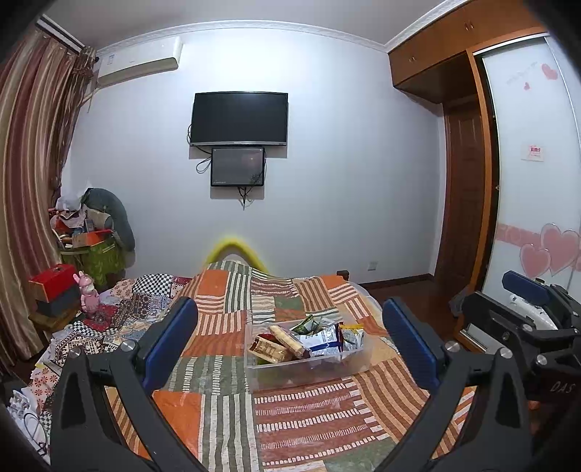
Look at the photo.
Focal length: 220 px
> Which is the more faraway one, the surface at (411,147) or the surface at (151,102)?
surface at (411,147)
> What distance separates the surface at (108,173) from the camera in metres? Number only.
1.34
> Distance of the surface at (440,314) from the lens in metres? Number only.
1.52
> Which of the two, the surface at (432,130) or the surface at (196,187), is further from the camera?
surface at (432,130)
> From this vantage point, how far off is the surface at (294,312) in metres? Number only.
0.75
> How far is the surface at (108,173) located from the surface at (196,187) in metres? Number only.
0.85
